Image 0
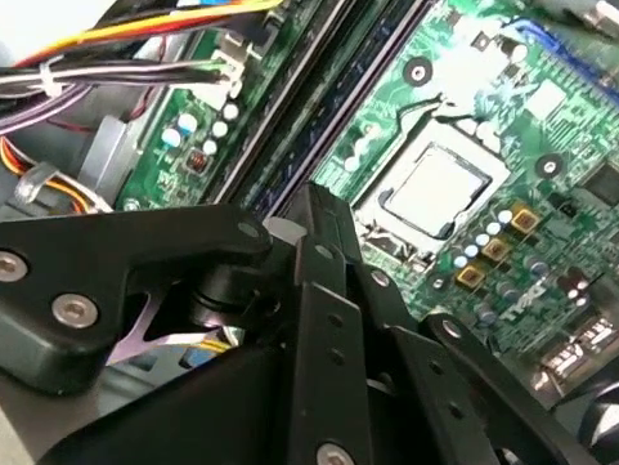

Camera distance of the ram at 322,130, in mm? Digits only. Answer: 211
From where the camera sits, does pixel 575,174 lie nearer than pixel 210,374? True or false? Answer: false
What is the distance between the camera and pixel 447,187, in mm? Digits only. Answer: 230
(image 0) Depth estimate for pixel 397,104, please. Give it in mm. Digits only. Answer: 215
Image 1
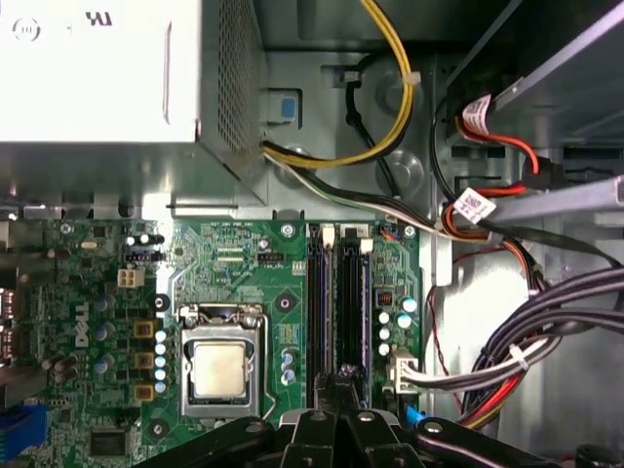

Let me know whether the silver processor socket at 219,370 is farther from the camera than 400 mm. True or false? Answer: false
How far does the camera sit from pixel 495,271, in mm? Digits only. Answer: 248
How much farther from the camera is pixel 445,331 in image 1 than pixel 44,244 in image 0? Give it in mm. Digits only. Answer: 165
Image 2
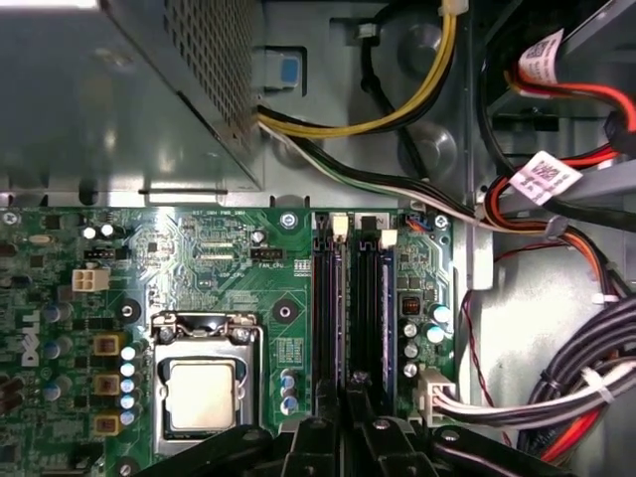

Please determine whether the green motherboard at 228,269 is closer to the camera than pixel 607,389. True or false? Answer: false
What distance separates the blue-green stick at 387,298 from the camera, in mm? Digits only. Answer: 171
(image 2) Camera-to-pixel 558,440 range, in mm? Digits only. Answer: 137
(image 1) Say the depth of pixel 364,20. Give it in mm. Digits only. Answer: 208
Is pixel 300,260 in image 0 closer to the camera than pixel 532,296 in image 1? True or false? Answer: true
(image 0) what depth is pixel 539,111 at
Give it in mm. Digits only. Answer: 218
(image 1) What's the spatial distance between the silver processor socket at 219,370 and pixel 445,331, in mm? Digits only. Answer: 141
